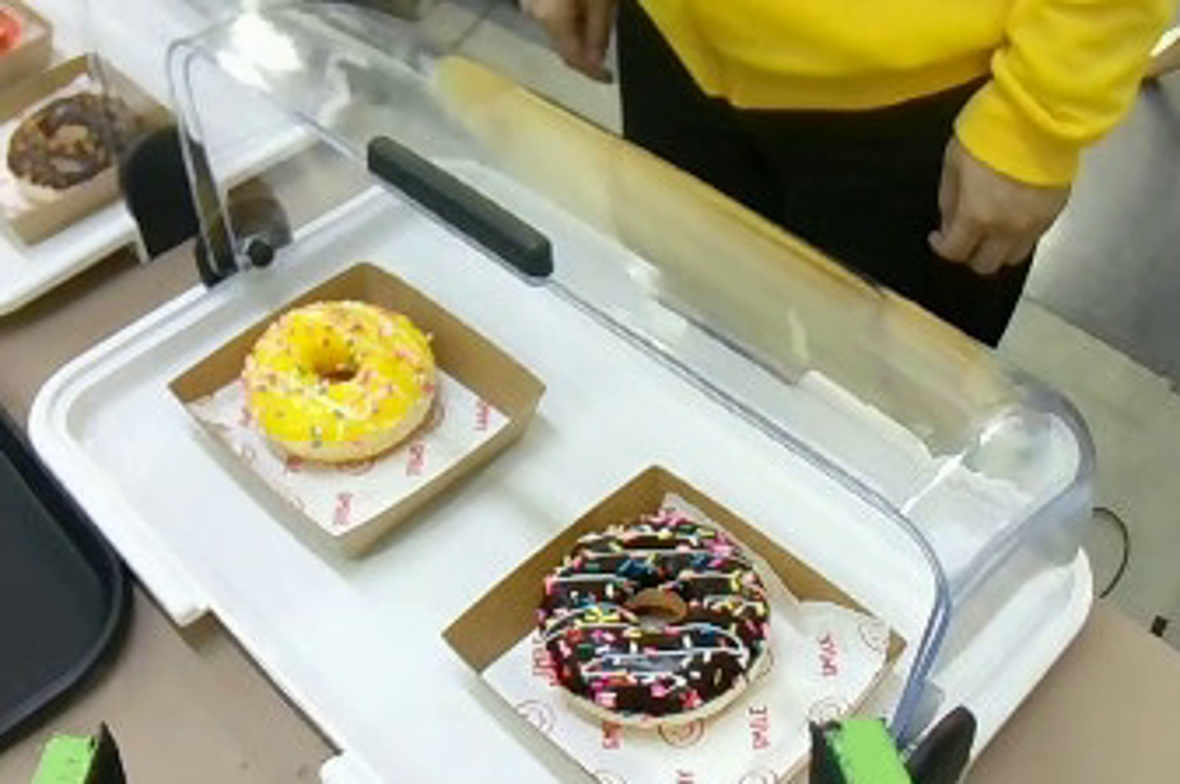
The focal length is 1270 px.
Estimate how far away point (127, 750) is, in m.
0.504
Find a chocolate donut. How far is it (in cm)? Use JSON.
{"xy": [653, 610], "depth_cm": 49.3}
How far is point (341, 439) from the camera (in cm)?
58.6
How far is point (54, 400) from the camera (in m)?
0.618
